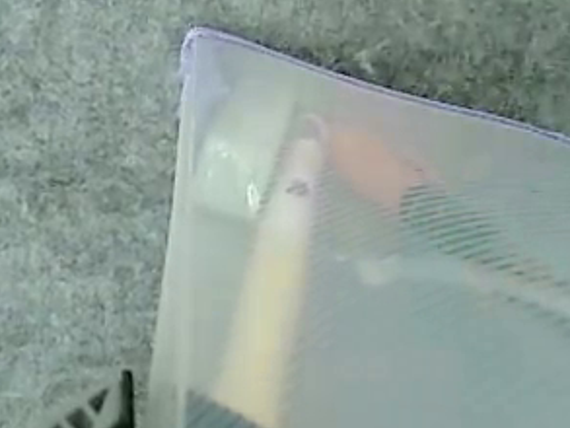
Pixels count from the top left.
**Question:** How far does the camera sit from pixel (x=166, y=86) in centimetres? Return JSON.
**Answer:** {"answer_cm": 24.2}

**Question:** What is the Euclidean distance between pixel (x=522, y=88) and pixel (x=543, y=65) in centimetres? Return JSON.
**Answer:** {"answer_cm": 0.9}

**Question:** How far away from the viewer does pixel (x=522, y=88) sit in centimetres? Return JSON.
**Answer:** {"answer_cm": 26.6}

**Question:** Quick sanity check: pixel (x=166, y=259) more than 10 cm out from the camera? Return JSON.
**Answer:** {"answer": true}

